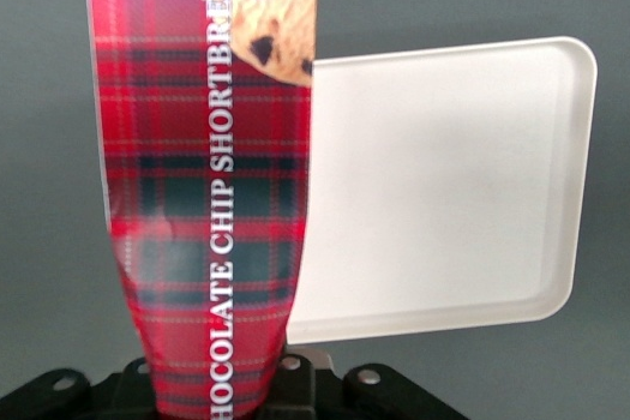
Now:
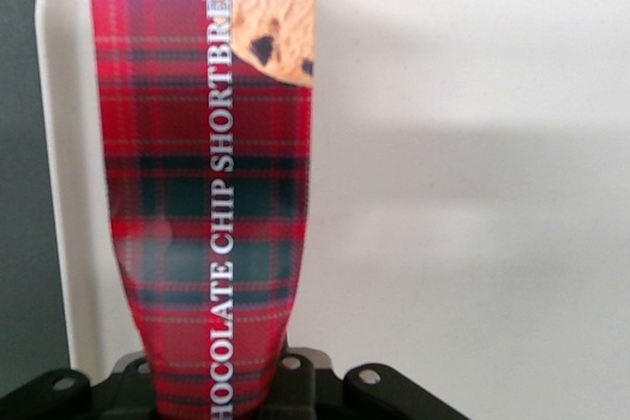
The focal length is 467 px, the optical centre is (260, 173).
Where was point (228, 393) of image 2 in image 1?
moved
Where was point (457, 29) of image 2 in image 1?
[324, 98]
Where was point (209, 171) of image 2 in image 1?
moved
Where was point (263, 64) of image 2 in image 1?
moved
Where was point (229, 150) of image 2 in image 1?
moved
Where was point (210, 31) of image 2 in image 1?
moved
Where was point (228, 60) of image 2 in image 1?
moved
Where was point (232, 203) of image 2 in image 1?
moved
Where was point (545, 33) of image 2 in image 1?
[363, 94]
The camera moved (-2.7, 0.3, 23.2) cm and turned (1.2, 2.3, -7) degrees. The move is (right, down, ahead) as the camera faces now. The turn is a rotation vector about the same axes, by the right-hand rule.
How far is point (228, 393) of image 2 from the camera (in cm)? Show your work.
In image 1: it moved, so can't triangulate
Estimated depth: about 10.0 cm
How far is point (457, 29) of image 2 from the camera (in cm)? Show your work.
In image 1: (324, 98)
Lens distortion: small
With the camera's turn undone = (324, 98) rotated by (-1.2, -2.3, 7) degrees = (313, 115)
Parallax in x = 313 - 457 = -144 px
Pixels from centre = 313 - 260 = 53 px
Depth = (focal length * move right - pixels from centre * move ahead) / parallax = (467 * (-2.7) - 53 * 23.2) / (-144) = (-1260.9 - 1229.6) / (-144) = -2490.5 / (-144) = 17.3 cm
